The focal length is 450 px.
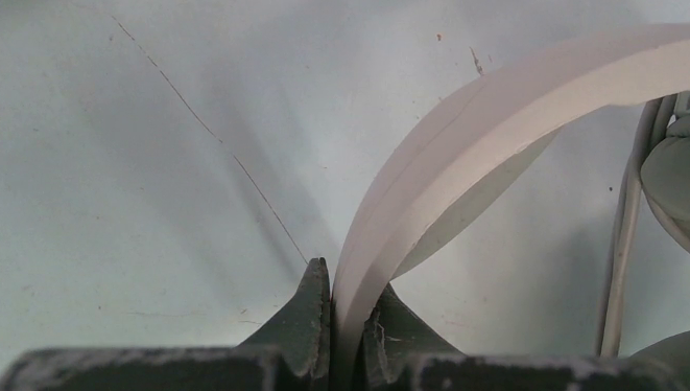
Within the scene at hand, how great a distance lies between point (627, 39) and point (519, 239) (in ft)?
0.420

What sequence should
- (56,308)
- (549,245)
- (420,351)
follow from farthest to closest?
(549,245) → (56,308) → (420,351)

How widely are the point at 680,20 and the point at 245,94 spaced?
21.3cm

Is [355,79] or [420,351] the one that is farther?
[355,79]

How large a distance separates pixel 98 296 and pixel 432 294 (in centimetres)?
14.1

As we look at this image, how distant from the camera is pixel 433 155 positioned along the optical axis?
9.3cm

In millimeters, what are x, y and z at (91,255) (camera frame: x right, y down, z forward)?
(-103, 25, 183)

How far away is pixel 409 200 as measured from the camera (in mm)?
90

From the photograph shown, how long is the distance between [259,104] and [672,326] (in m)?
0.224

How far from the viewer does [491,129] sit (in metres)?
0.085

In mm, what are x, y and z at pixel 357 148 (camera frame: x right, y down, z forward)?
(6, -20, 198)

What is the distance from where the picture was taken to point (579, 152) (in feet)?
0.688

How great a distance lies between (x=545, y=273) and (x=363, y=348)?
15.4 cm

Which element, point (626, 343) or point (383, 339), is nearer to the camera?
point (383, 339)

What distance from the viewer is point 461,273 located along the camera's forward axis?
0.201 m

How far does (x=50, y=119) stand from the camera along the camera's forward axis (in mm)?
184

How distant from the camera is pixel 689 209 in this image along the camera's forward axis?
0.119 metres

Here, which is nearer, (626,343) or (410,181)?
(410,181)

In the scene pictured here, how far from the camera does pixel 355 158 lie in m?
0.197

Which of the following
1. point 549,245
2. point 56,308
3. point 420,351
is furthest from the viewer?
point 549,245

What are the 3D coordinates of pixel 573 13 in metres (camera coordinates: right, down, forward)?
(0.108, -0.086, 0.212)

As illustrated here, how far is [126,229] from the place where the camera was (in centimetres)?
18.5

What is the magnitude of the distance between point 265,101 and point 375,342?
13.6 centimetres
